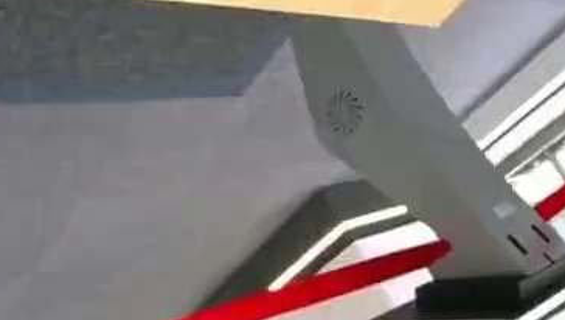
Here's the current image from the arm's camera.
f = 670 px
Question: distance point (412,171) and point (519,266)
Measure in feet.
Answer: 0.9 feet

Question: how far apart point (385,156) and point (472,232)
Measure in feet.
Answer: 0.8 feet

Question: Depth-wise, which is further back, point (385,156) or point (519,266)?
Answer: Point (385,156)

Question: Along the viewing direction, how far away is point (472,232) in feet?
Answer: 3.9 feet

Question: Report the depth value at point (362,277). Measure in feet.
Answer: 3.9 feet

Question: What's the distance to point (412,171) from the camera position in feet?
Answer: 4.2 feet

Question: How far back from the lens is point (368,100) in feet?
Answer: 4.4 feet

